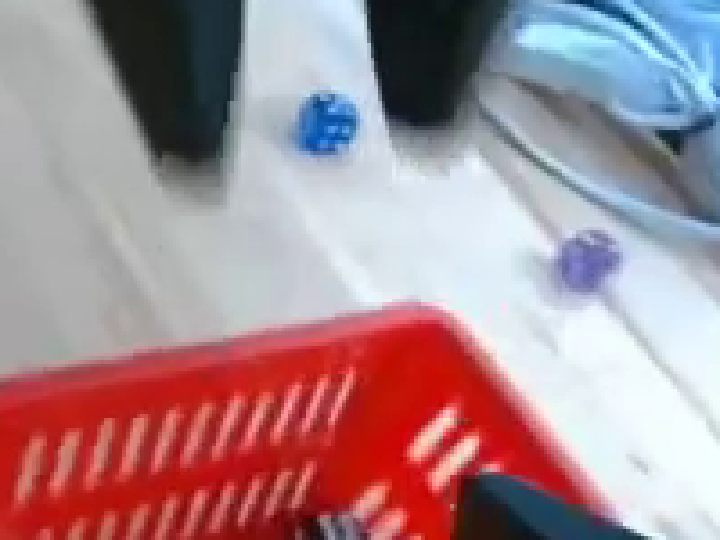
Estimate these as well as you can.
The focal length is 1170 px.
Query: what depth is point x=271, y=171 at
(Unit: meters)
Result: 0.356
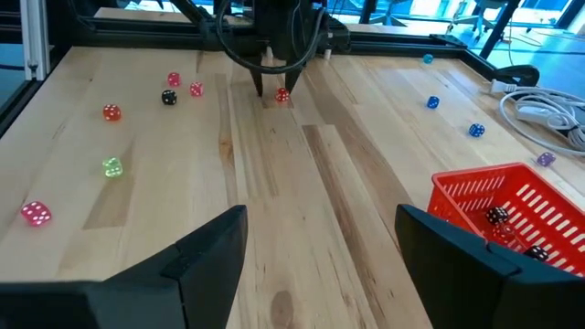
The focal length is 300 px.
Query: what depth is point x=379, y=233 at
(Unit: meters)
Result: 0.269
